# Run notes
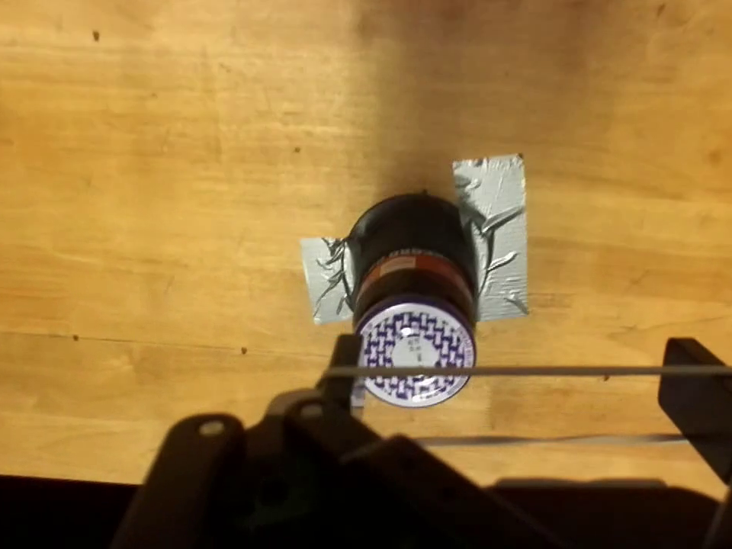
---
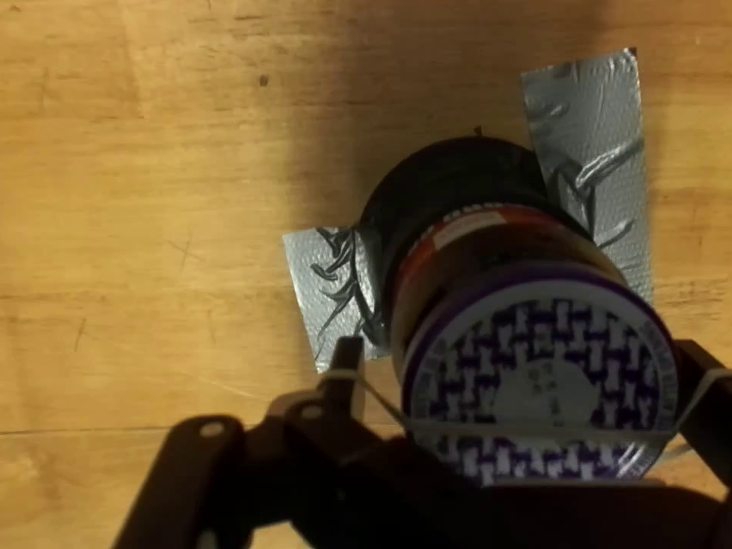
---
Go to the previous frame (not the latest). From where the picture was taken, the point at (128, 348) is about 470 millimeters away.
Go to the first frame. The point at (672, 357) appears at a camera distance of 150 millimeters.
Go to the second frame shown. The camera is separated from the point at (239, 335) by 276 millimeters.
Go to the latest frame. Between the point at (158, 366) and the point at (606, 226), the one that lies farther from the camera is the point at (158, 366).
